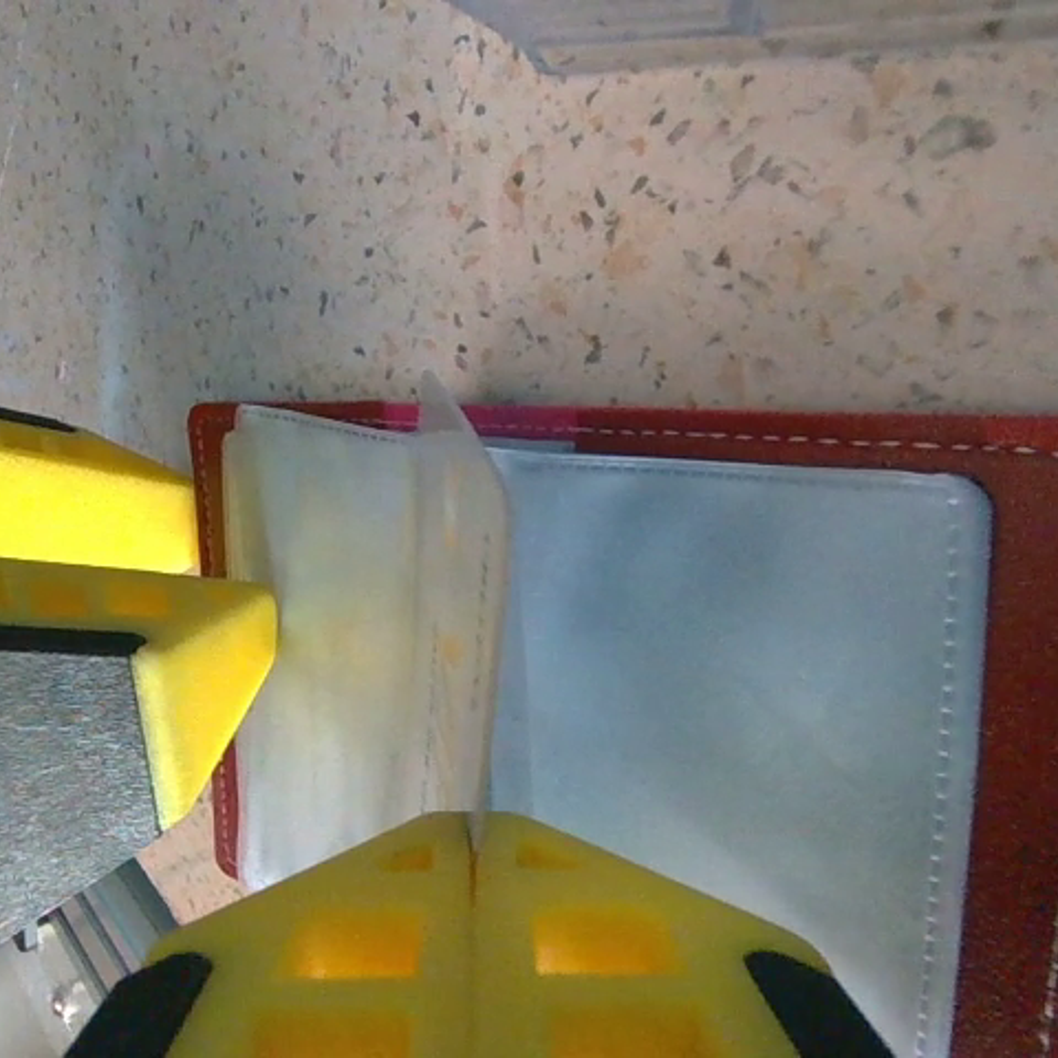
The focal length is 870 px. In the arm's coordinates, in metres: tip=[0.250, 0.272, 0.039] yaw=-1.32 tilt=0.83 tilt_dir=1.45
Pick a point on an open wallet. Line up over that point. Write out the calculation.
Open wallet: at (1052, 662)
Where the gripper would land: (602, 788)
Offset right in the picture ≈ 0.046 m
Offset up in the picture ≈ 0.026 m
Picture right, in the arm's axes = (cos(yaw), sin(yaw)) = (cos(-1.32), sin(-1.32)) = (0.248, -0.969)
Picture up, in the arm's axes = (-sin(yaw), cos(yaw)) = (0.969, 0.248)
Move = offset right * picture right + offset up * picture up = 0.046 * (0.248, -0.969) + 0.026 * (0.969, 0.248) = (0.037, -0.038) m
New position = tip + move = (0.250, 0.272) + (0.037, -0.038) = (0.287, 0.234) m
Distance to move = sqrt(0.037^2 + (-0.038)^2) = 0.053 m
Lined up before the move (within 0.02 m)? 0.053 >= 0.02, so no
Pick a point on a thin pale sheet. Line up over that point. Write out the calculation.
Thin pale sheet: at (463, 618)
Where the gripper would land: (602, 788)
Offset right in the picture ≈ -0.019 m
Offset up in the picture ≈ 0.020 m
Picture right, in the arm's axes = (cos(yaw), sin(yaw)) = (cos(-1.32), sin(-1.32)) = (0.248, -0.969)
Picture up, in the arm's axes = (-sin(yaw), cos(yaw)) = (0.969, 0.248)
Move = offset right * picture right + offset up * picture up = -0.019 * (0.248, -0.969) + 0.020 * (0.969, 0.248) = (0.015, 0.023) m
New position = tip + move = (0.250, 0.272) + (0.015, 0.023) = (0.265, 0.295) m
Distance to move = sqrt(0.015^2 + 0.023^2) = 0.027 m
Lined up before the move (within 0.02 m)? 0.027 >= 0.02, so no
